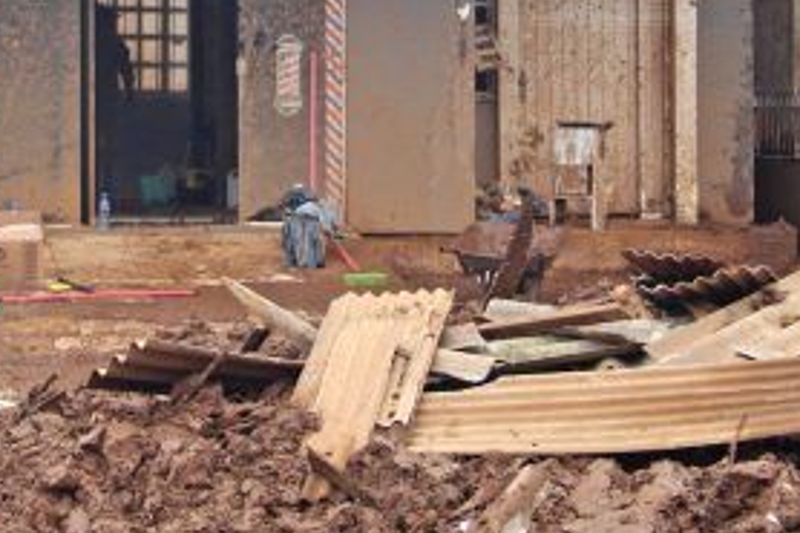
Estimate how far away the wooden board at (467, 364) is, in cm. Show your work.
Endpoints: (432, 361), (493, 371)
Real size ~ 26.4 cm
Apparent size = sqrt((493 - 432)**2 + (371 - 361)**2) = 62 px
Focal length ~ 1940 px
Distance from the camera = focal length * real size / apparent size = 1940 * 26.4 / 62 = 826.1 cm
